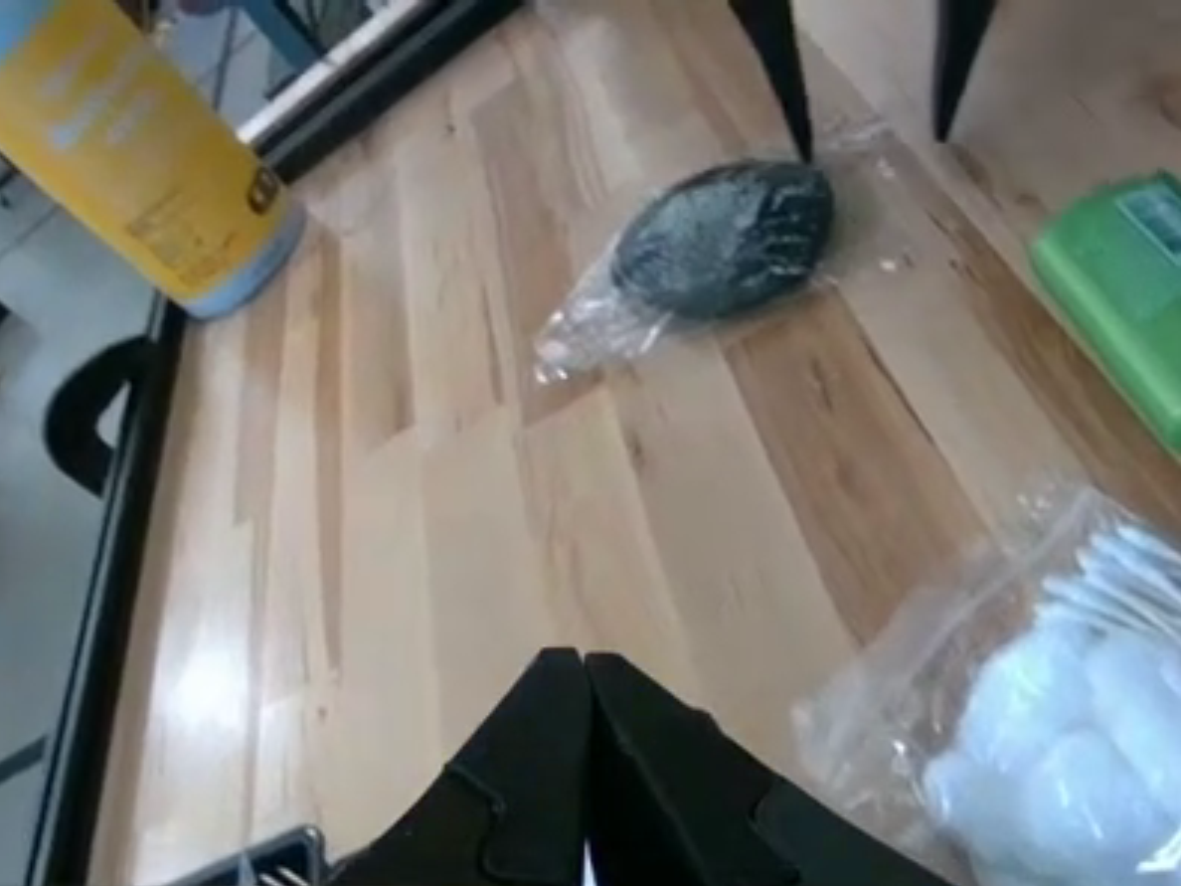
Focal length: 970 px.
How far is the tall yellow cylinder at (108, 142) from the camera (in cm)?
57.3
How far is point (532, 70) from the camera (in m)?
0.559
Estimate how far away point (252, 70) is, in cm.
379.5
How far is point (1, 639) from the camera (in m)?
2.741
